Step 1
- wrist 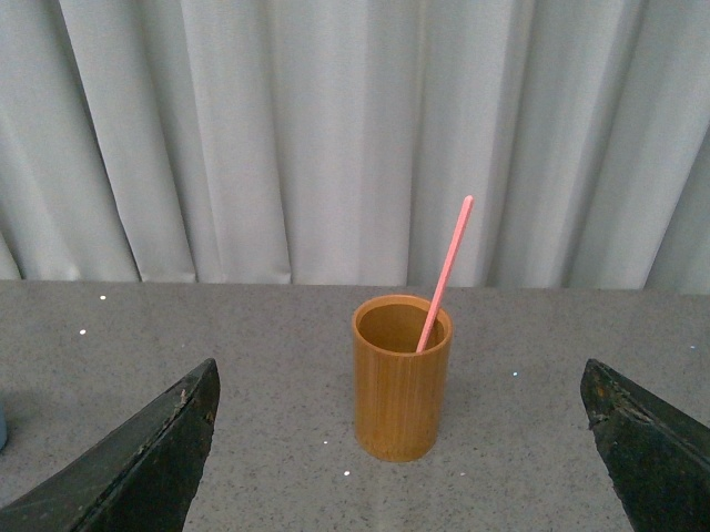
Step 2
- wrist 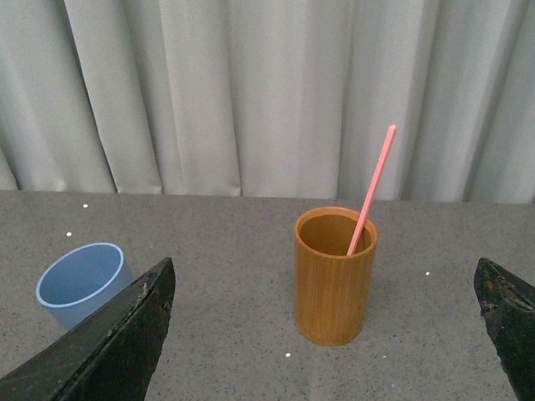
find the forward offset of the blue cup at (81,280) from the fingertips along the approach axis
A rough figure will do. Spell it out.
Two hundred one millimetres
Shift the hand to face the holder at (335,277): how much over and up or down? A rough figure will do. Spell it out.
Right thirty-six millimetres / down one hundred seventy-seven millimetres
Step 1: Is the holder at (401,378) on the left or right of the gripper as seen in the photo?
Right
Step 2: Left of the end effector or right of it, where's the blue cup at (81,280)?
Left
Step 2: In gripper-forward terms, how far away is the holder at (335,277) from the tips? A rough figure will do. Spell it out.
One hundred seventy-eight millimetres
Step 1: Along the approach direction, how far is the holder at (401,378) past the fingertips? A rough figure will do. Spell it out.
One hundred eighty-one millimetres
